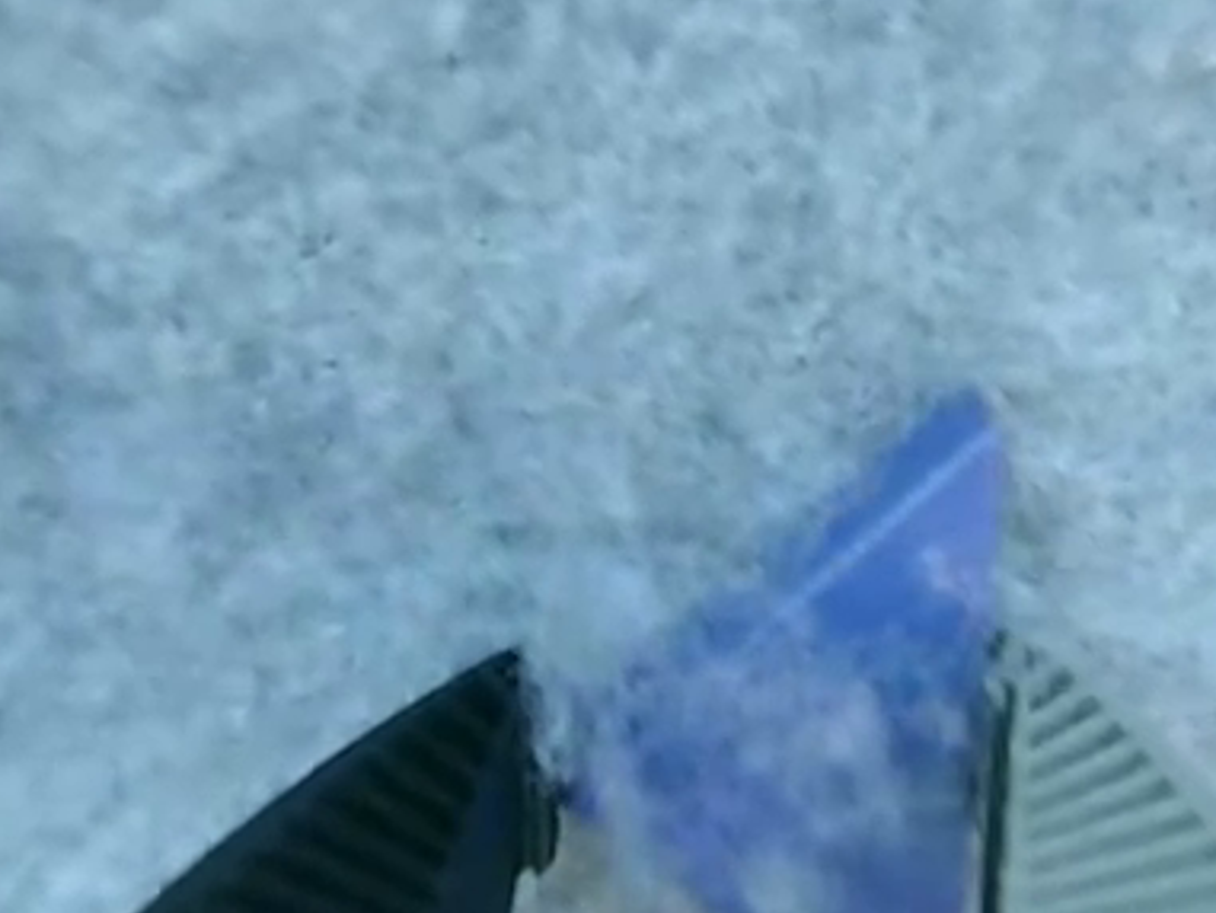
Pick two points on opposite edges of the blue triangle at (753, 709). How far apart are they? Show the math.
Real size ≈ 3.1 cm
Edge pixels: (591, 693), (975, 733)
Size in the image = √((975 - 591)² + (733 - 693)²) = 386 px
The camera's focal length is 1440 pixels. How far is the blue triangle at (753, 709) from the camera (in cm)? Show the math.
Depth = focal length × real size / size in the image = 1440 × 3.1 / 386 = 11.6 cm
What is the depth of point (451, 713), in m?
0.11
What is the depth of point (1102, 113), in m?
0.10
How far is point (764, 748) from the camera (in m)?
0.12
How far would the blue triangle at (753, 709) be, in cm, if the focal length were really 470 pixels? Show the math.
Depth = focal length × real size / size in the image = 470 × 3.1 / 386 = 3.8 cm
